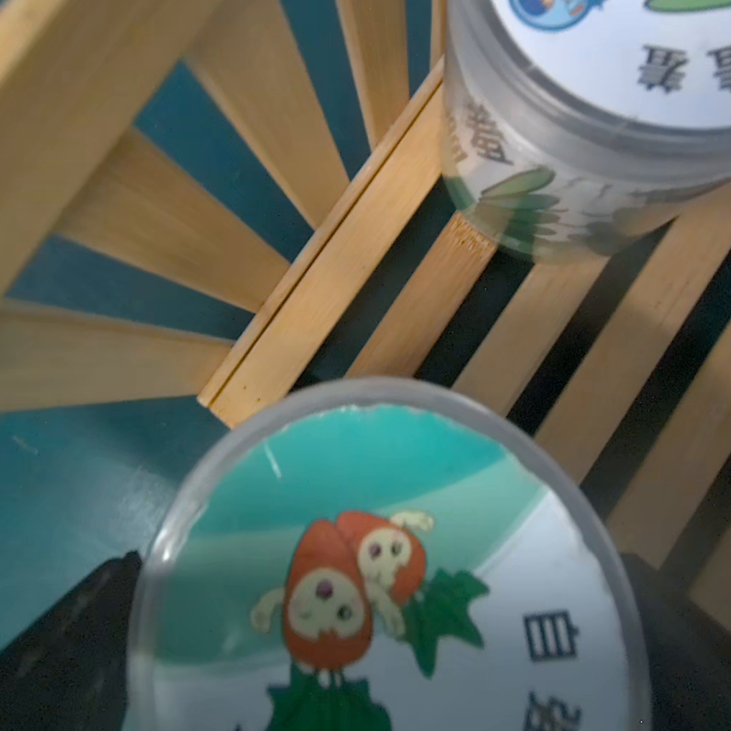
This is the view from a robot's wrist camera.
Input: In the image from the wrist camera, what shift lines the gripper up on the seed container located at (388, 580) in mm?
Output: 4 millimeters right, 22 millimeters up
